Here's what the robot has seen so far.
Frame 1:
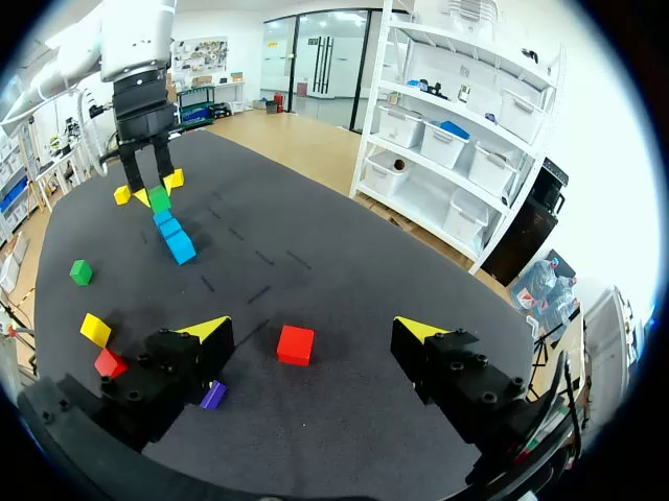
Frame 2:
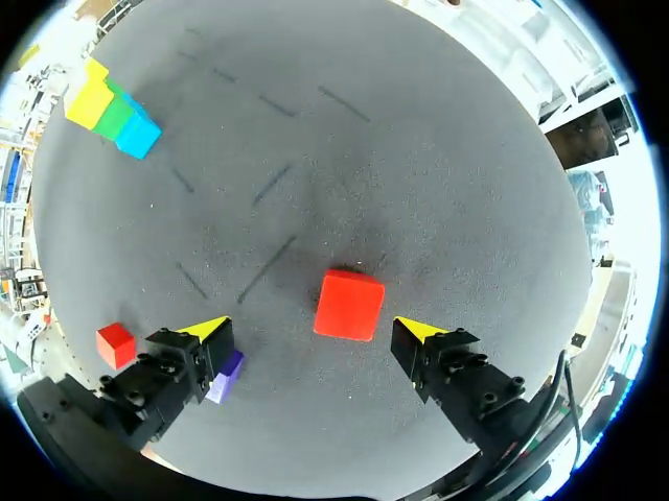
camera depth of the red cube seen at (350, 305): 10.1 centimetres
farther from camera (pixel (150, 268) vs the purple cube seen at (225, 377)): pixel (150, 268)
